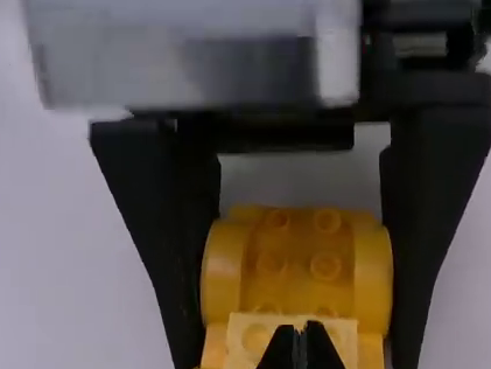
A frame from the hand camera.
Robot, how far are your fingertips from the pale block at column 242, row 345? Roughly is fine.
2 cm away.
